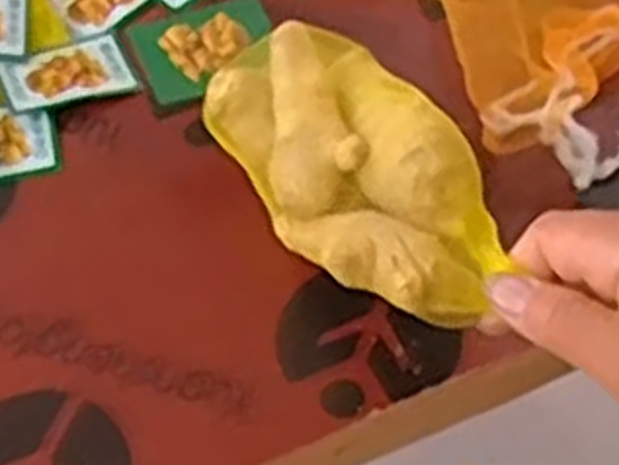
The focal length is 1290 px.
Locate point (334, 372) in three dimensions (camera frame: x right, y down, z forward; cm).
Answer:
(1.0, 5.3, 49.0)

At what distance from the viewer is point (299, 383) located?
488mm

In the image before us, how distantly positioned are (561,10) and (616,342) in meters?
0.205

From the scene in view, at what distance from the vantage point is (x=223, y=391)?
487mm

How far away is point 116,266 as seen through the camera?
0.530m

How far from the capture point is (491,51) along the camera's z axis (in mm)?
549

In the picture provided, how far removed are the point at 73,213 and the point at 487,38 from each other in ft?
0.623

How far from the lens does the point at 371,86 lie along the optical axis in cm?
49.1

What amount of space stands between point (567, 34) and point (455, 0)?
5.3 cm

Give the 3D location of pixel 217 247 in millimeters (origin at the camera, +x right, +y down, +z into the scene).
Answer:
(-37, 6, 525)

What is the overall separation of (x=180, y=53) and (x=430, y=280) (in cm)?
16.1

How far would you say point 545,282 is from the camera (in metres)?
0.434

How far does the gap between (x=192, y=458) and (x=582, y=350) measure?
0.491 feet

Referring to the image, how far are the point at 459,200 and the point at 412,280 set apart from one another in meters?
0.037

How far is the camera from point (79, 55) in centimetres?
59.2

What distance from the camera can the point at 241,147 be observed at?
1.691 ft

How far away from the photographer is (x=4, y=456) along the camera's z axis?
18.96 inches

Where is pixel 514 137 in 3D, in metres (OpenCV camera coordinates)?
(0.084, -0.039, 0.525)
